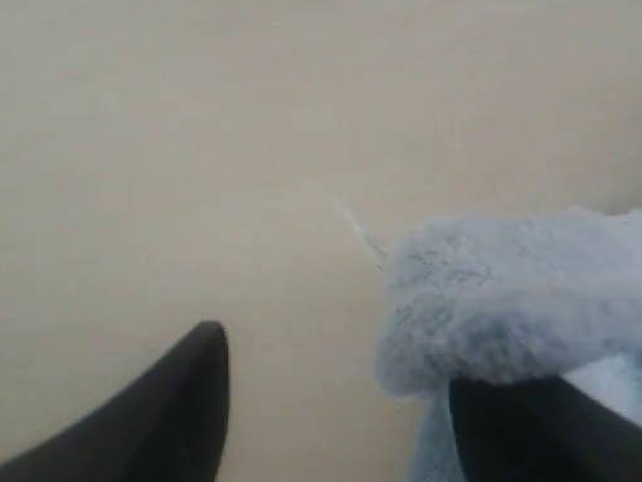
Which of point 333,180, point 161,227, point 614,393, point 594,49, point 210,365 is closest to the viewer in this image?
point 210,365

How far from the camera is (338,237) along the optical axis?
0.33 m

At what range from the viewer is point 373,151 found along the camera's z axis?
32.6 centimetres

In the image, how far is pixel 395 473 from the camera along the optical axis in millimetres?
290

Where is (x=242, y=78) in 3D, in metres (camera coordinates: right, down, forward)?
(-0.047, -0.098, 0.376)

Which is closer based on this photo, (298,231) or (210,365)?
(210,365)

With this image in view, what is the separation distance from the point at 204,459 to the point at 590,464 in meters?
0.06

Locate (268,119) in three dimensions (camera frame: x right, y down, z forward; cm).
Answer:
(-3.0, -7.0, 36.1)

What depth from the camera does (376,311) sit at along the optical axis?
30.8cm

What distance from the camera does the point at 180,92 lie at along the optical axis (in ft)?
1.30

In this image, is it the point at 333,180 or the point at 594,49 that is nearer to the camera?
the point at 594,49

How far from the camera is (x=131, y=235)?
15.43 inches

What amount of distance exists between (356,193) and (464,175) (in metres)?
0.06

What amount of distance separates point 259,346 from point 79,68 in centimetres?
24.7

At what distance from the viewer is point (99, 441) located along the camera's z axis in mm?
75

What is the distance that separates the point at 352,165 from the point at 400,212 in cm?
3.9

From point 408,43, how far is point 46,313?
28.0cm

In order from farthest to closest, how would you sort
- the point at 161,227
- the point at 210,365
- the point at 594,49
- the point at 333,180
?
1. the point at 161,227
2. the point at 333,180
3. the point at 594,49
4. the point at 210,365

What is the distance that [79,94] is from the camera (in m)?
0.44

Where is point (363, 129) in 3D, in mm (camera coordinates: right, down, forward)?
(23, -59, 331)

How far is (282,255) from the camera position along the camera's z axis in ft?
1.11

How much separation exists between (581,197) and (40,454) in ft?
0.83
